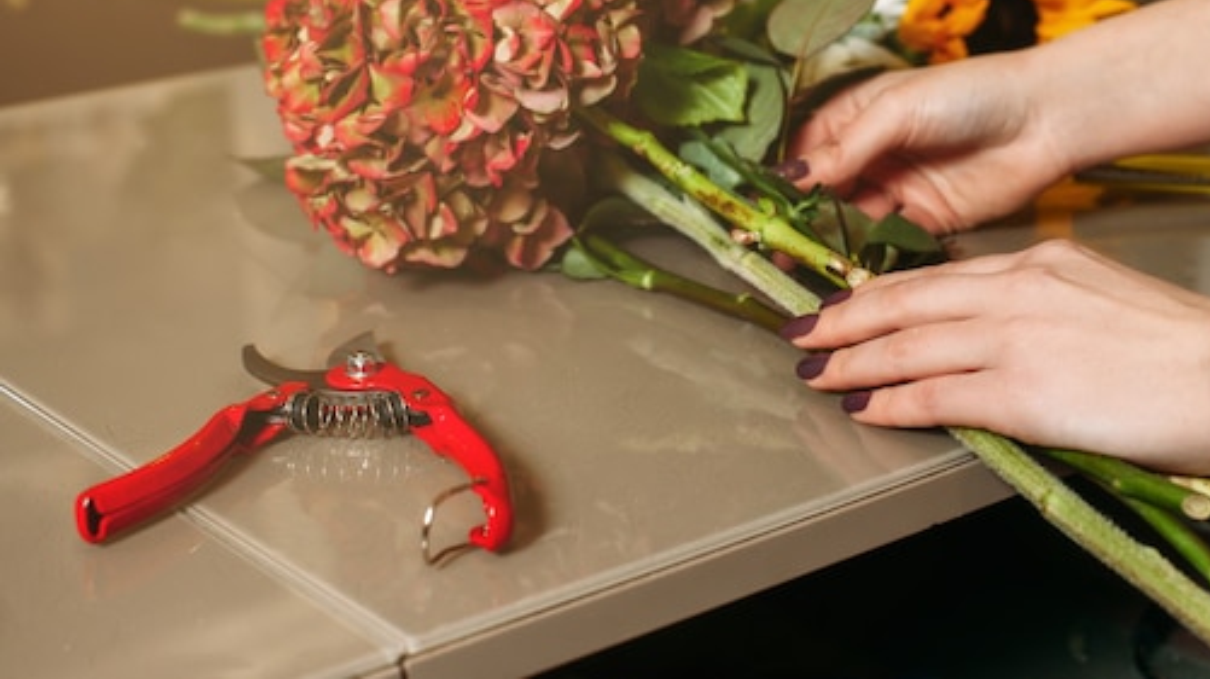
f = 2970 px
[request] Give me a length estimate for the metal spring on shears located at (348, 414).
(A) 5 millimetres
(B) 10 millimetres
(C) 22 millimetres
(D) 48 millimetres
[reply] D
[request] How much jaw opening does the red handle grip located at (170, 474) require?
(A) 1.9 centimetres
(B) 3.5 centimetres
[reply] A
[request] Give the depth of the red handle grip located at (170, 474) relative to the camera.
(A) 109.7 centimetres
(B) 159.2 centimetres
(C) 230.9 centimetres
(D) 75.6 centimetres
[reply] A
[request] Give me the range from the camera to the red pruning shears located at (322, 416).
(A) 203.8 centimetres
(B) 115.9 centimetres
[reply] B
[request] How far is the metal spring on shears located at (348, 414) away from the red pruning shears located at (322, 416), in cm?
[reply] 1.0 centimetres.
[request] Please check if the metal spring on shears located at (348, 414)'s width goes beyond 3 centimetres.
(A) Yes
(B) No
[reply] B
